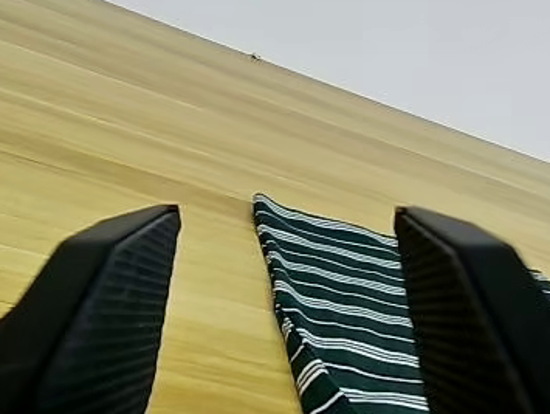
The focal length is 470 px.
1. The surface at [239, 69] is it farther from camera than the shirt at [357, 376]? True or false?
true
